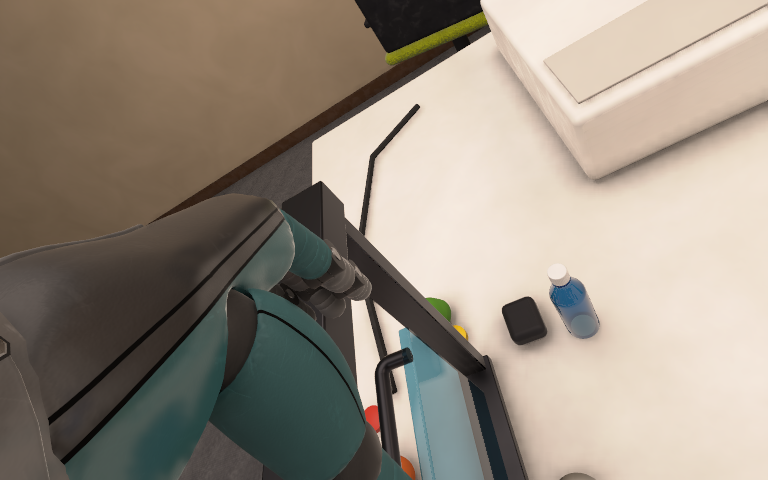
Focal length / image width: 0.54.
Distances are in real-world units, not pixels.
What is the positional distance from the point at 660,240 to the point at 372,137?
0.733 m

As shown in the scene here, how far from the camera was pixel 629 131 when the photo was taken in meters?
0.627

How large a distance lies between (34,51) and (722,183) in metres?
3.199

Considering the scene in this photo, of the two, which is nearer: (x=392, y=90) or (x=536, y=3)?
(x=536, y=3)

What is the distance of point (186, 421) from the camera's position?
0.066 meters

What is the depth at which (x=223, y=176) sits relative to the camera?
3158mm

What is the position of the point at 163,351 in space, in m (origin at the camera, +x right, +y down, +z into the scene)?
(-0.033, 0.016, 0.063)

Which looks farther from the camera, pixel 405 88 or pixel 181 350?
pixel 405 88

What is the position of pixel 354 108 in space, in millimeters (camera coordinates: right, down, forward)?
(-199, -886, 2870)

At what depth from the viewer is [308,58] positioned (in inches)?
102.74

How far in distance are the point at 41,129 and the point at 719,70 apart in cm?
346.5

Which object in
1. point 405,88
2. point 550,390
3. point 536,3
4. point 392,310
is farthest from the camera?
point 405,88

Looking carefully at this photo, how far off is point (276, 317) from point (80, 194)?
3.788m

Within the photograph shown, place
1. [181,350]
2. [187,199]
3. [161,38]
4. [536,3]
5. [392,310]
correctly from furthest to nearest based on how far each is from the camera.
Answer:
[187,199], [161,38], [536,3], [392,310], [181,350]

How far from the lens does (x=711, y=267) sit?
1.771 ft

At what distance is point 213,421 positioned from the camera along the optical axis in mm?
87

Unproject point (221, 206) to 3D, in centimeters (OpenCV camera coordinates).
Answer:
(-4.3, -0.9, 11.3)

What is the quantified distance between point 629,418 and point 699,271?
0.210 meters

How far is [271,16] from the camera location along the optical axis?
2414 mm

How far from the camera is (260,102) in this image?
278.1 centimetres

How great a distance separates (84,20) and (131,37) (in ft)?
0.747

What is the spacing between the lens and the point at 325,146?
48.75 inches

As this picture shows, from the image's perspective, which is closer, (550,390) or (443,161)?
(550,390)
